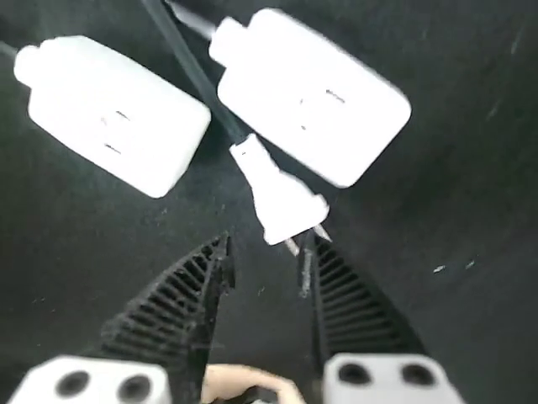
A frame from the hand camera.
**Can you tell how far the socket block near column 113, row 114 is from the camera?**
0.110 m

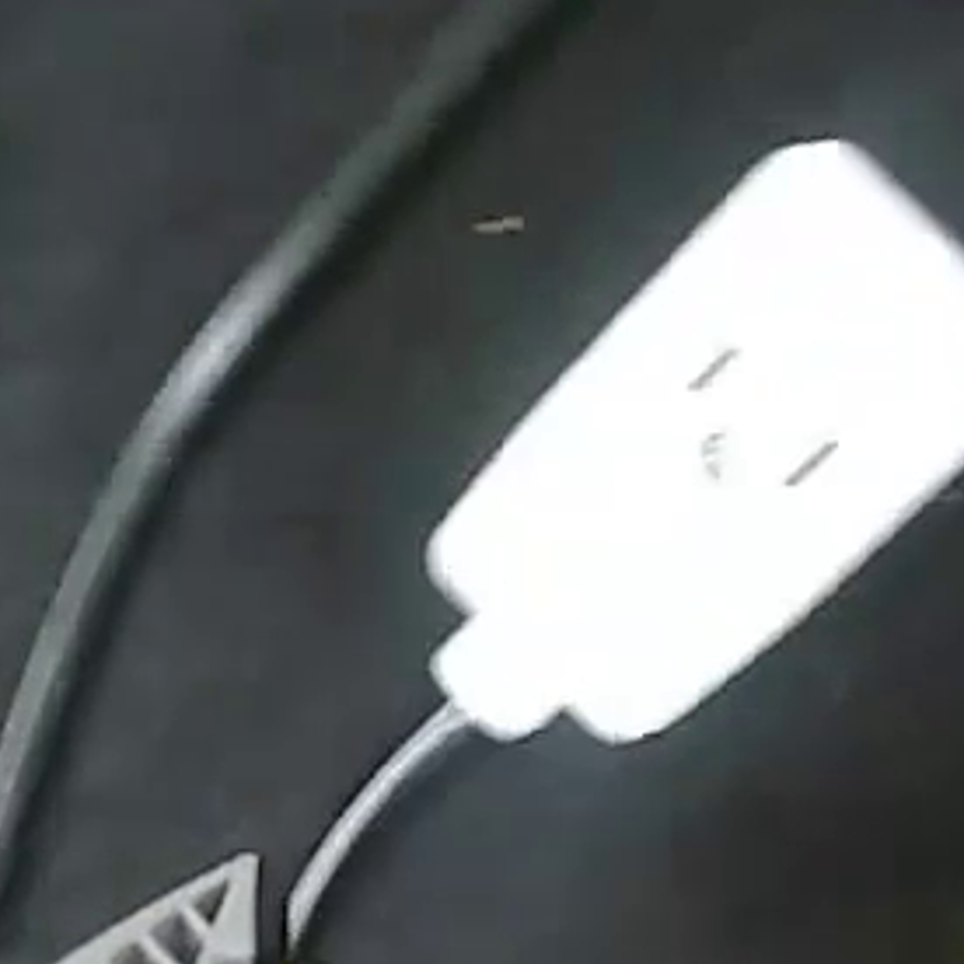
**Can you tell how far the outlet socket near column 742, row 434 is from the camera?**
0.142 m

